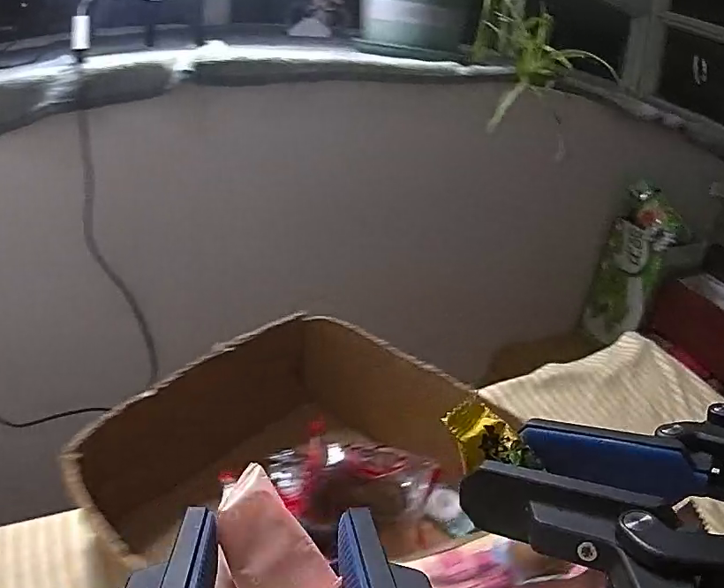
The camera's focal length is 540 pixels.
Question: I'd like the distance from the camera to the green bag at pixel (637,257). Report lengths in millimeters. Number only.
Answer: 845

Question: From the camera's point of view, is the point at (7,445) or the open cardboard box at pixel (192,415) farther away?
Answer: point at (7,445)

Question: Could you estimate how much farther the potted plant at pixel (418,3) is from the camera than the pink foil snack packet at pixel (276,561)? Report lengths in millimeters. Number only.
Answer: 493

Question: So how far away from us is the point at (188,546) in this picture? Report lengths in millimeters. Number only.
Answer: 88

Question: the point at (437,281) vs the point at (347,217), which is further away
Answer: point at (437,281)

Question: If I'm looking through this camera, how far away is the point at (267,530)? Report lengths in millimeters. Number only.
Answer: 101

Question: Let me know the depth of the point at (501,521). Report lengths in millimeters. Number only.
Answer: 115

Question: how far is the potted plant at pixel (418,3) from the pink foil snack packet at pixel (276,561) in real life
Report lengths in millimeters. Number only.
Answer: 647

